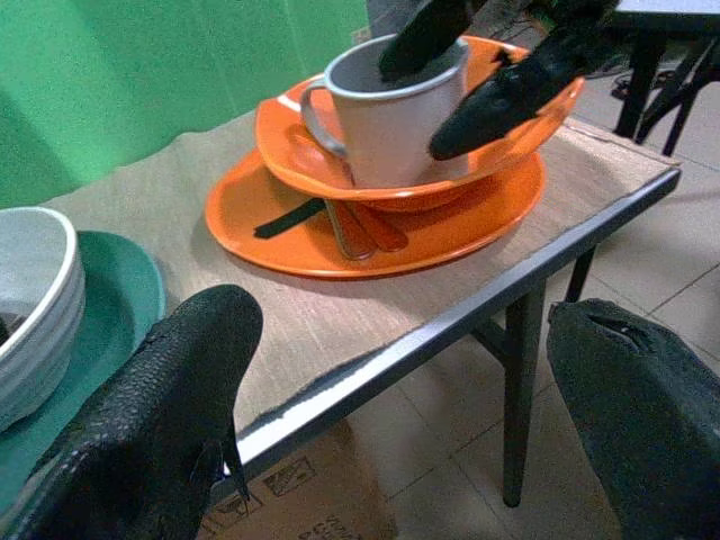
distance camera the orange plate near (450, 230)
Around 0.260m

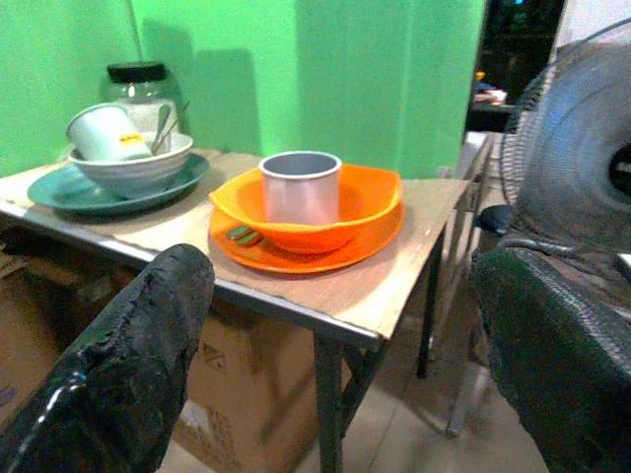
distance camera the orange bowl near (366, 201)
Around 0.434m

